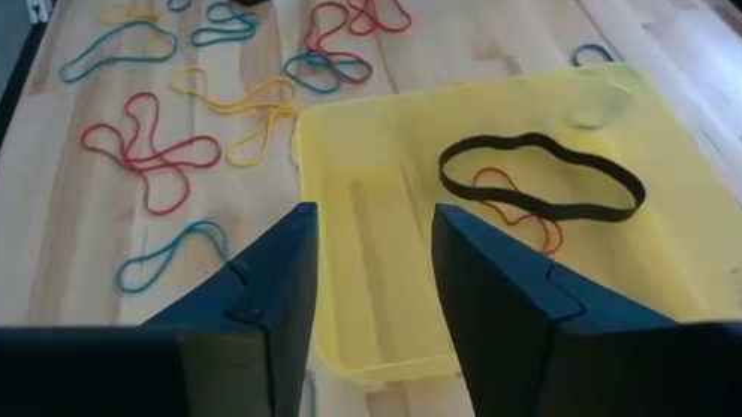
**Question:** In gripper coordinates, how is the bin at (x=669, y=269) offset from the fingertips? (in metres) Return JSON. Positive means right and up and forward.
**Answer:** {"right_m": 0.211, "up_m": -0.136, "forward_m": 0.177}

